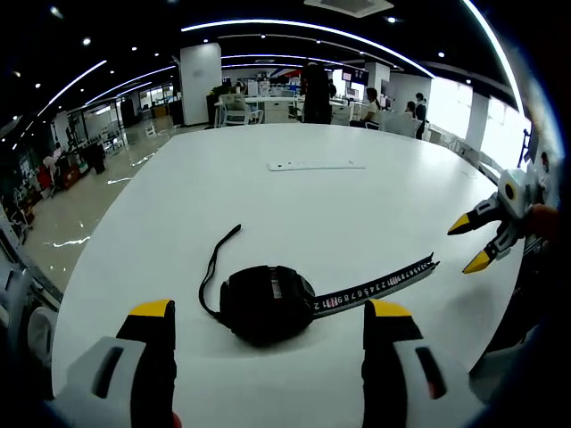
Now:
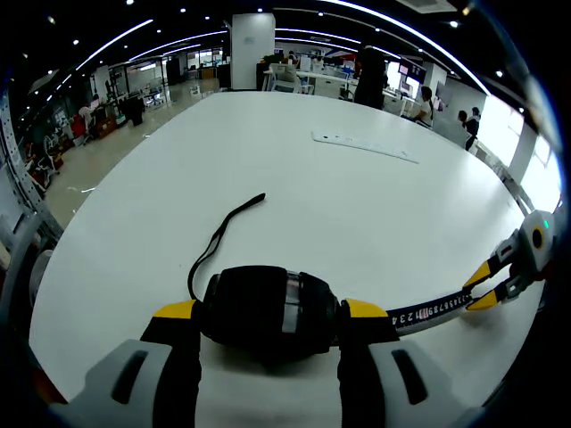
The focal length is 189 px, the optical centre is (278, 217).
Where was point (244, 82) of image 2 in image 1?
[196, 116]
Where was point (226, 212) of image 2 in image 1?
[214, 244]
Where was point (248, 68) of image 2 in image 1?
[199, 101]
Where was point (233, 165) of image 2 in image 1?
[209, 205]
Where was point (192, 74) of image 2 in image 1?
[145, 114]
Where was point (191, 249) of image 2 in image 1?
[194, 276]
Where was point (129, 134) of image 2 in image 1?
[94, 182]
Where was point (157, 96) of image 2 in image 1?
[115, 141]
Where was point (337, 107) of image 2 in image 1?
[287, 132]
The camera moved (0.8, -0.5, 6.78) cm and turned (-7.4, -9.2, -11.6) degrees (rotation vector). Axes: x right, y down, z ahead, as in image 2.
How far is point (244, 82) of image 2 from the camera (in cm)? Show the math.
Same point in image 1: (196, 116)
Lens distortion: too large to triangulate
Depth ≈ 412.2 cm
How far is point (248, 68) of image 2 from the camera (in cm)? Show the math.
Same point in image 1: (199, 101)
Lens distortion: too large to triangulate
Depth ≈ 383.0 cm
